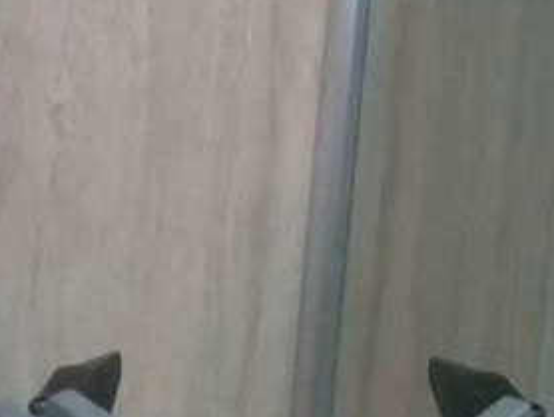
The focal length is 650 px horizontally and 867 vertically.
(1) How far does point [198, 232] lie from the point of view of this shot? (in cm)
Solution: Estimated at 67.7 cm.
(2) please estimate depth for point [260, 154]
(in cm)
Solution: Around 73.1 cm.
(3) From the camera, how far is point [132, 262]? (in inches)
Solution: Close to 24.4 in.
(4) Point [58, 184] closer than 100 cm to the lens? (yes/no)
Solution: yes
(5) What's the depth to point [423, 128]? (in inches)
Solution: 30.7 in.
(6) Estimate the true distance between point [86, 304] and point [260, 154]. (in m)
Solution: Roughly 0.237 m.
